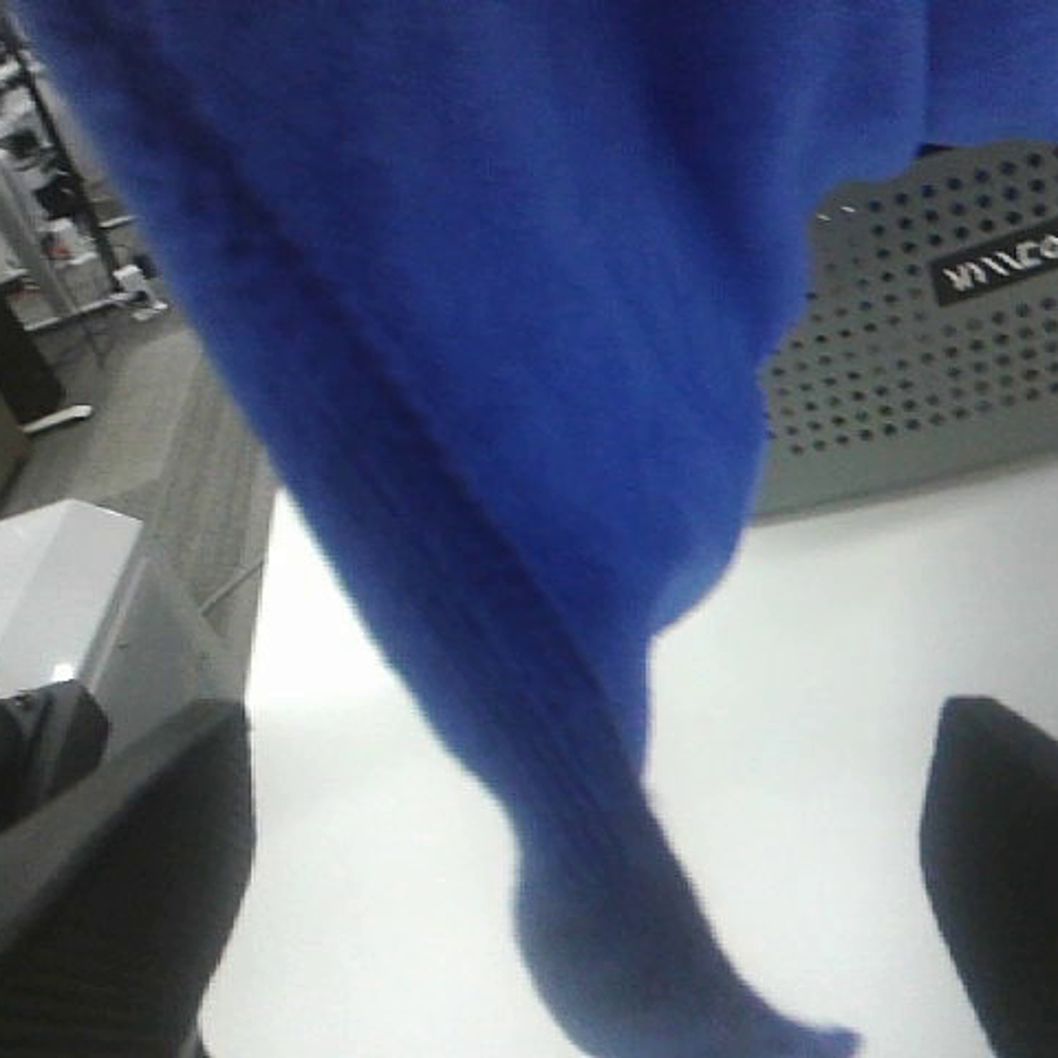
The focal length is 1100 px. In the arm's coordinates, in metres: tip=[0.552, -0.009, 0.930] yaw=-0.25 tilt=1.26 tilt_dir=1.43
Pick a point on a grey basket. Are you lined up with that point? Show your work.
Grey basket: pixel (1019, 298)
Going straight down, the gripper lands: below the image
Offset right in the image ≈ 0.122 m
Offset up in the image ≈ 0.272 m
Image right, in the arm's axes = (cos(yaw), sin(yaw)) = (cos(-0.25), sin(-0.25)) = (0.969, -0.247)
Image up, in the arm's axes = (-sin(yaw), cos(yaw)) = (0.247, 0.969)
Move = offset right × image right + offset up × image up = 0.122 × (0.969, -0.247) + 0.272 × (0.247, 0.969) = (0.185, 0.233) m
Goal = tip + move = (0.552, -0.009) + (0.185, 0.233) = (0.737, 0.224) m
Distance to move = √(0.185² + 0.233²) = 0.298 m
Lined up (within 0.02 m)? 0.298 ≥ 0.02, so no
